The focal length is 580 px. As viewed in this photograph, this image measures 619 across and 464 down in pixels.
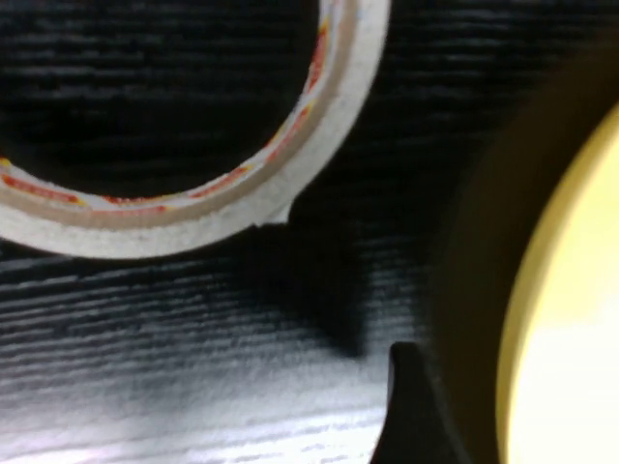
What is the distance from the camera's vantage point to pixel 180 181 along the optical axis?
123 mm

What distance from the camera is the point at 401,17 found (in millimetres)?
127

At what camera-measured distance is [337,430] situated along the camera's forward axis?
13.8cm

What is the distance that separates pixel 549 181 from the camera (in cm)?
13.9

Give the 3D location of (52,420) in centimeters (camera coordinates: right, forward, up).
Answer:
(-5.4, 12.5, -3.9)

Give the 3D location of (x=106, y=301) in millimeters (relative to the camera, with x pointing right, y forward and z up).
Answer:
(-42, 125, -13)

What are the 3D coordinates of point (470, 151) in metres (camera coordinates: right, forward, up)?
(0.038, 0.135, 0.020)

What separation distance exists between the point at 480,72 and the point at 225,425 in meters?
0.098

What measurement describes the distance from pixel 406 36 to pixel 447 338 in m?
0.070

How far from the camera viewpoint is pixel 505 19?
132mm

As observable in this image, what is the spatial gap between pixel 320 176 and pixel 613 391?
0.088 metres

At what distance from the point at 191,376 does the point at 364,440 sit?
0.144 ft

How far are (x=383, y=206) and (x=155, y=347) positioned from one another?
0.059 m

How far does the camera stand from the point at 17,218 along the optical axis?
0.336ft

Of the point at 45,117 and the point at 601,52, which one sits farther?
the point at 601,52

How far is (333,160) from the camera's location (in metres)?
0.129

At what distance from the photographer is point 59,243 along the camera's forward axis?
0.342 feet

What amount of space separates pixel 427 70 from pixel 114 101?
0.067m

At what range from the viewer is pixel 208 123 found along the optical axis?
0.403 ft
